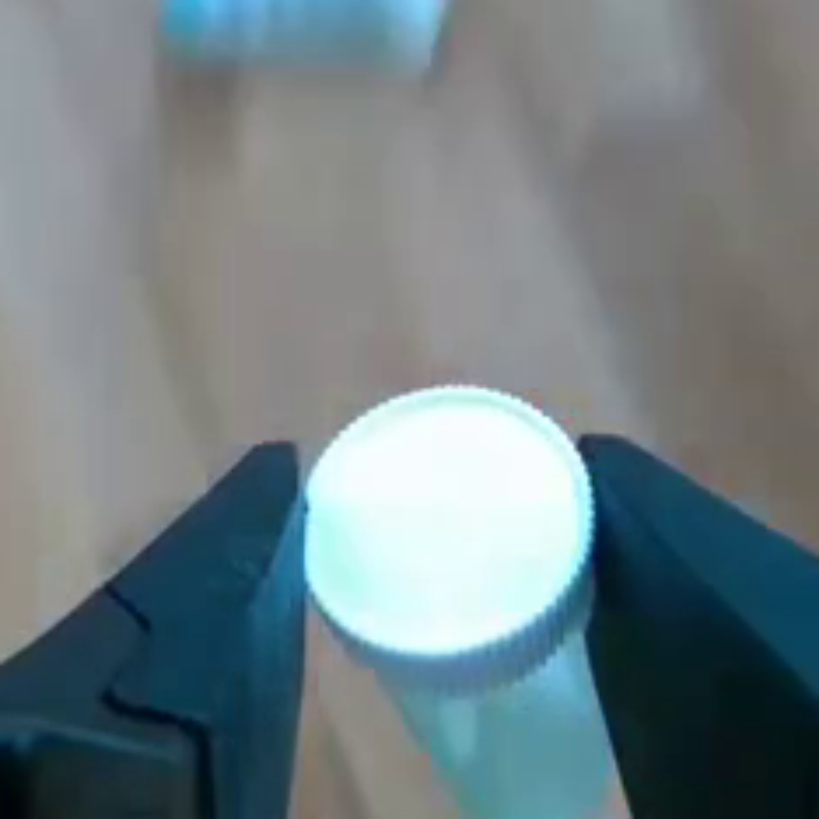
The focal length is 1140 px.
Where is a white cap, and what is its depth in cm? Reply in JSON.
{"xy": [446, 533], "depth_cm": 9.2}
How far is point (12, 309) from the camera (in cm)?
28.1
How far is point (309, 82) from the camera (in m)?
0.27
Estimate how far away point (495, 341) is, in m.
0.25
